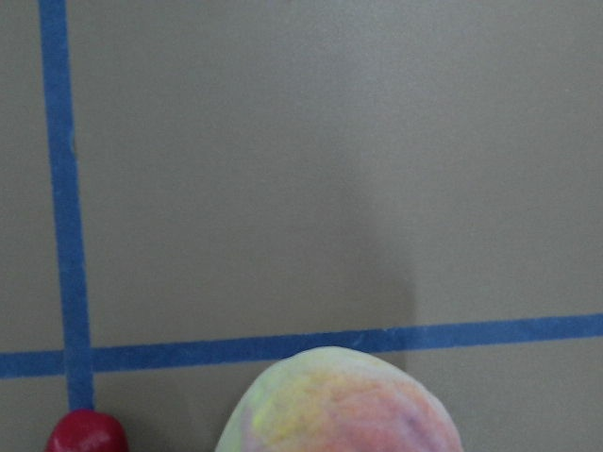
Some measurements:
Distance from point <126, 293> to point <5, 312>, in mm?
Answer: 47 mm.
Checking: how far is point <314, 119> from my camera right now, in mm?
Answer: 175 mm.
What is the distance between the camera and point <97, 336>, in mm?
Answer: 170 mm.
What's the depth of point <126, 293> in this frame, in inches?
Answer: 6.7 in.
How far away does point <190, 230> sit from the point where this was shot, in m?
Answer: 0.172 m.
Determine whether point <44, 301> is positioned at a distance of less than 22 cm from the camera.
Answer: Yep.
